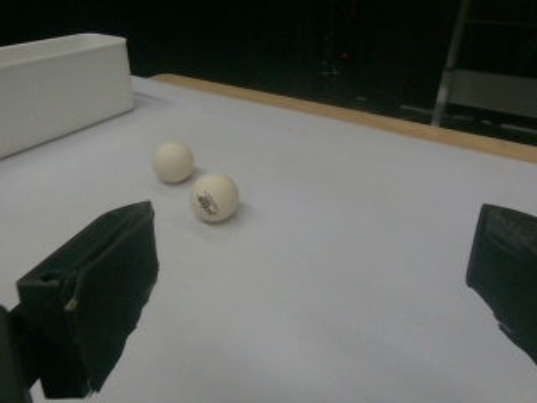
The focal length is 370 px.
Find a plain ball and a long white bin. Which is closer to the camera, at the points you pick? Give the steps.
Plain ball: at (173, 163), depth ≈ 33.8 cm
Long white bin: at (10, 93), depth ≈ 38.4 cm
Comparison: 33.8 < 38.4
Answer: plain ball
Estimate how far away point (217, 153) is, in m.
0.410
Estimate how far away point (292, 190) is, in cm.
34.4
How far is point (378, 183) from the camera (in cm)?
35.3
